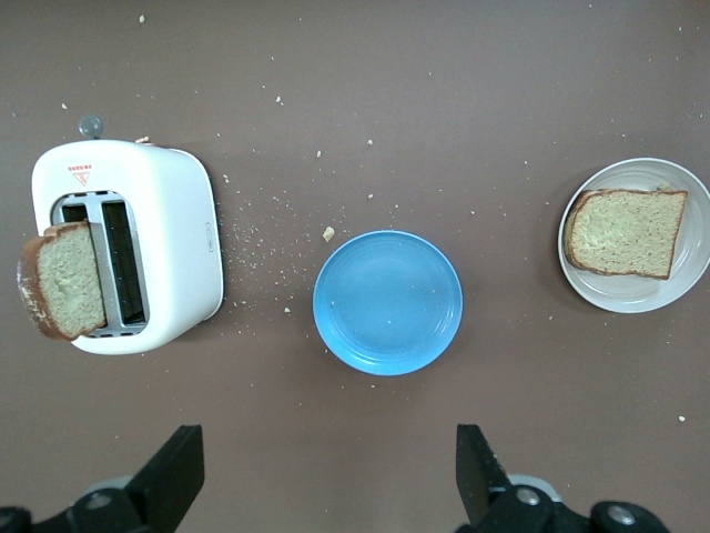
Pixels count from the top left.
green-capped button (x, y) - not in view
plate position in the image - [635, 295]
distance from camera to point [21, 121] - 574 mm
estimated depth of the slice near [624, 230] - 543 mm
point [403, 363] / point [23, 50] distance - 649 mm
